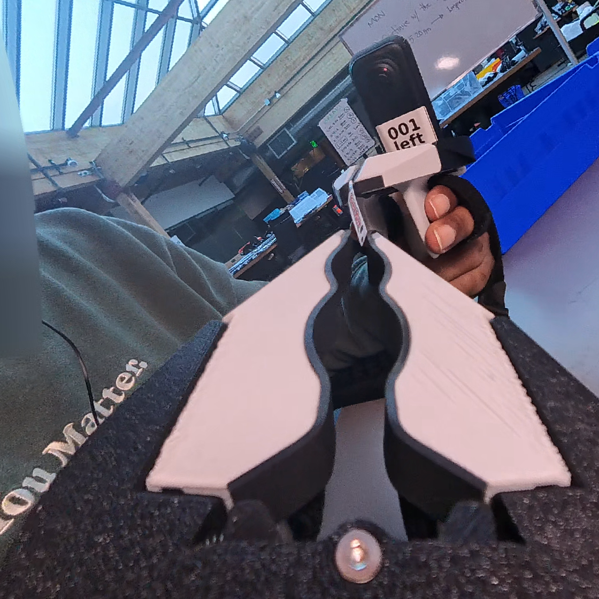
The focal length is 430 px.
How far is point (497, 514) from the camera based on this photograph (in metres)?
0.059

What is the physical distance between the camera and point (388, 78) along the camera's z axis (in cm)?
28.4

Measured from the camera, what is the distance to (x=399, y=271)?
11.0 cm

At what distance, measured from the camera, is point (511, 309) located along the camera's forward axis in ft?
1.136

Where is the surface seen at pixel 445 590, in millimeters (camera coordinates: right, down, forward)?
(17, 33, 48)

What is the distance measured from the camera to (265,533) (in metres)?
0.060

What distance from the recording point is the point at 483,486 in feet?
0.200

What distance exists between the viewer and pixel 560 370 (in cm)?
7.7

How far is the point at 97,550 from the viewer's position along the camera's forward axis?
63 millimetres

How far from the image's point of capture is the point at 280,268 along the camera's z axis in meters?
3.953
